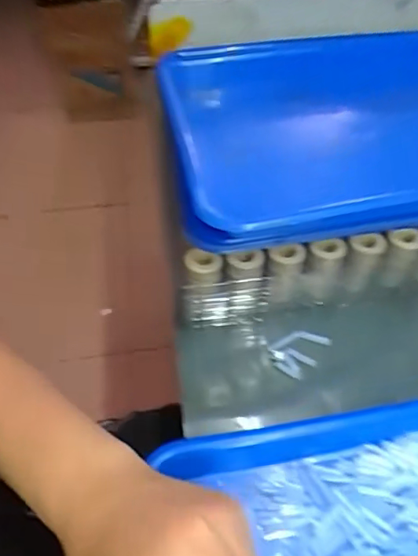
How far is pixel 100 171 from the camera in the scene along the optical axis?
1519 mm

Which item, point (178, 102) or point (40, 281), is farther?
point (40, 281)

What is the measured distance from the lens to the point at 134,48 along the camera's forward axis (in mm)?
1463

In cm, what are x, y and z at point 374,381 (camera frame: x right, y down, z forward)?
(12.8, 8.0, 37.6)

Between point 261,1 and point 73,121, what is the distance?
118.9 centimetres

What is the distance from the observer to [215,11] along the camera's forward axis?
47.0 centimetres

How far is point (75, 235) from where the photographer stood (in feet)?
5.234

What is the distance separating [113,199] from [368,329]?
1229 mm

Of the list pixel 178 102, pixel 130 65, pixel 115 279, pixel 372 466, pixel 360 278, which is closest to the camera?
pixel 372 466

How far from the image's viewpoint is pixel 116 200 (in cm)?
152.1

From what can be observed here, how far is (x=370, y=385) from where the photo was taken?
37.4cm

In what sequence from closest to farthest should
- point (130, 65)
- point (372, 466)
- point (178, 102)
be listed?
point (372, 466) < point (178, 102) < point (130, 65)

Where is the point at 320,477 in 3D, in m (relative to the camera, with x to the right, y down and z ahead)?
(0.075, 0.133, 0.329)

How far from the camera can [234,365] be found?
378 mm

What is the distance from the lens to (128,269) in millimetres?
1669

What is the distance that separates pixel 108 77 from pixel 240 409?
141.6cm

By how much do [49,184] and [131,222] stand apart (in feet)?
0.931

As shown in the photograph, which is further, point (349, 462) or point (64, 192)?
point (64, 192)

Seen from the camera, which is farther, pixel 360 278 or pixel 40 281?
pixel 40 281

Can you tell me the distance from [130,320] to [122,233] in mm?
365

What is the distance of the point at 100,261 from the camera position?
166.7 centimetres

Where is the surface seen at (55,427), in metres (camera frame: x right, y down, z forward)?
(-0.086, 0.084, 0.282)

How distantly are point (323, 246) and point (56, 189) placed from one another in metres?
1.327
